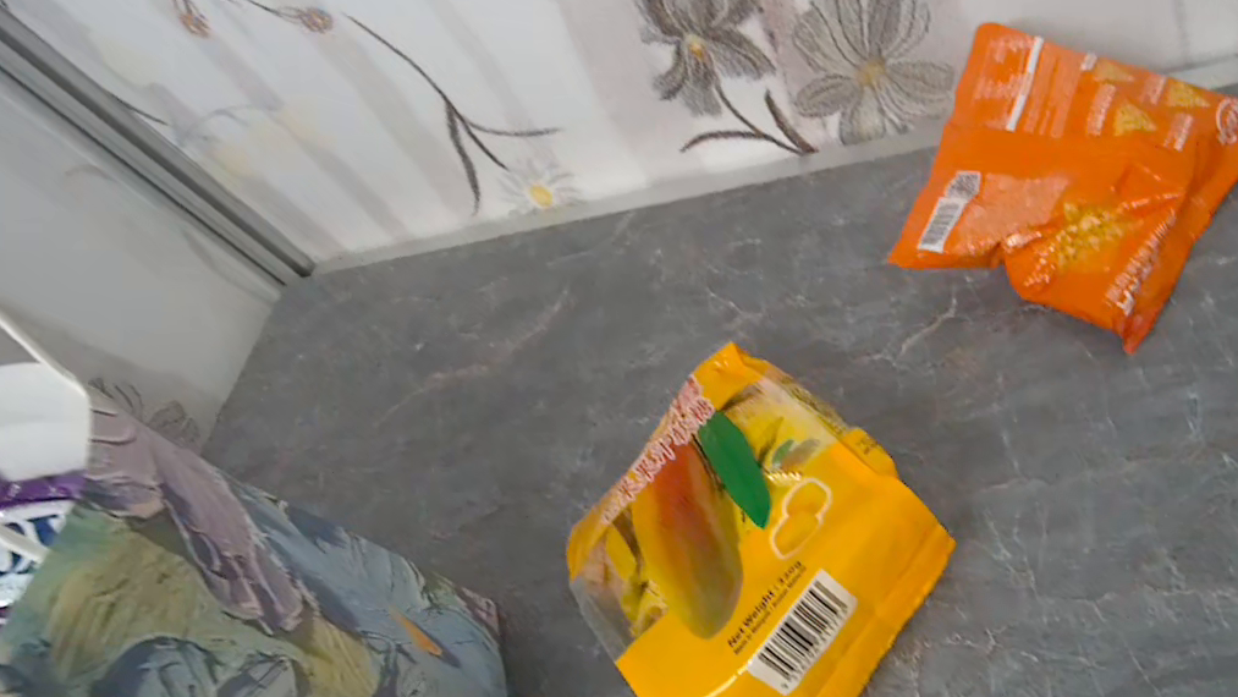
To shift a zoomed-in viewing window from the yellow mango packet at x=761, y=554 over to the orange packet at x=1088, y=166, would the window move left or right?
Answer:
right
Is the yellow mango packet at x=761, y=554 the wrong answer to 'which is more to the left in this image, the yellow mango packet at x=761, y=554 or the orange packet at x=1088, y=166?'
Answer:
no
